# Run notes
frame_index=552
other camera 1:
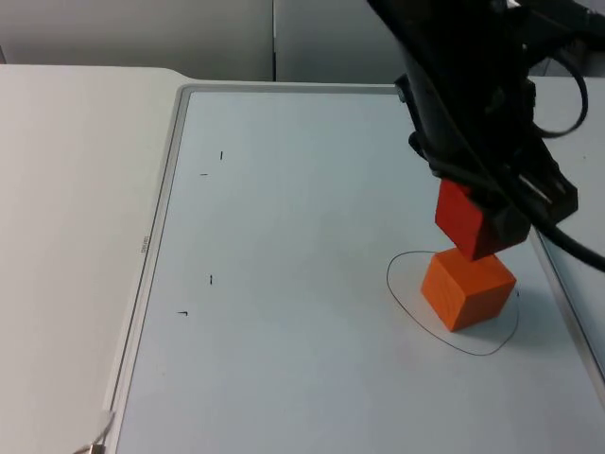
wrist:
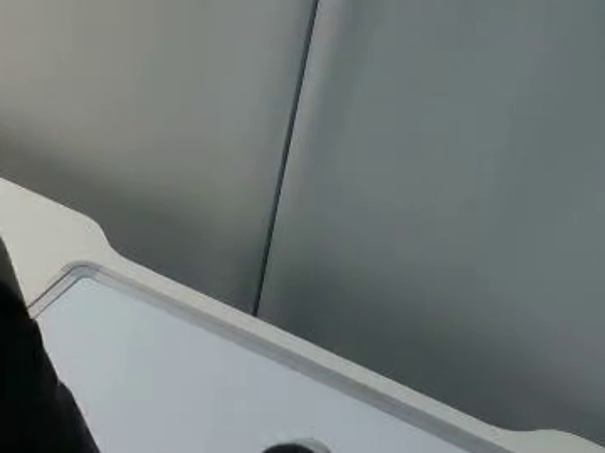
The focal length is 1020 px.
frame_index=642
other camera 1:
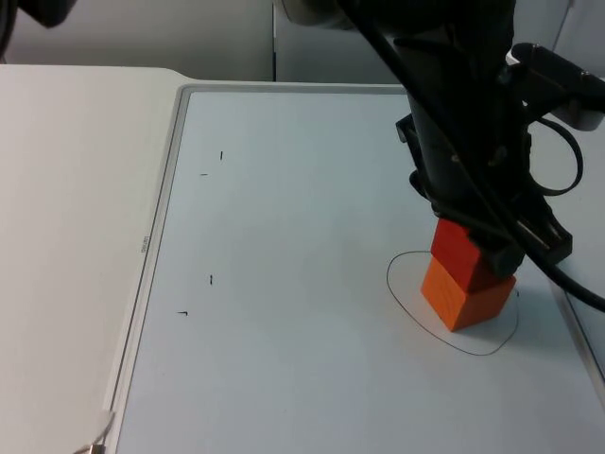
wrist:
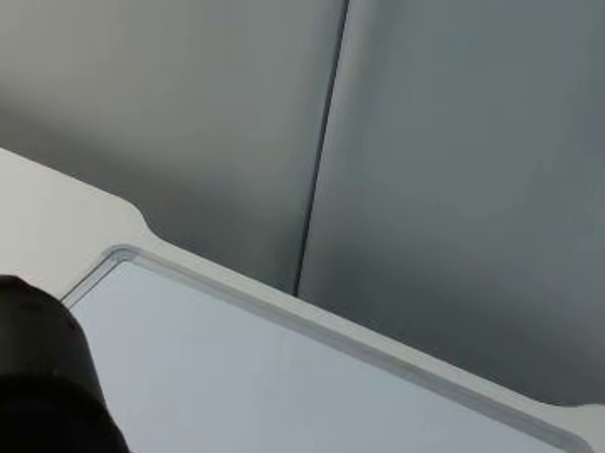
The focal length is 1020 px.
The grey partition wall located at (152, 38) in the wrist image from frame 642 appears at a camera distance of 82.1 cm.
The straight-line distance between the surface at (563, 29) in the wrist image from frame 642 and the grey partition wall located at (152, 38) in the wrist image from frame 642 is 32.6 cm.
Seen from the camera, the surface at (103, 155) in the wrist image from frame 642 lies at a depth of 91.5 cm.
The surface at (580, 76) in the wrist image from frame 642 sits 67.0 cm from the camera.
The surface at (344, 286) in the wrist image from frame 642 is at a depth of 85.4 cm.
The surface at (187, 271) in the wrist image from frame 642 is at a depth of 79.5 cm.
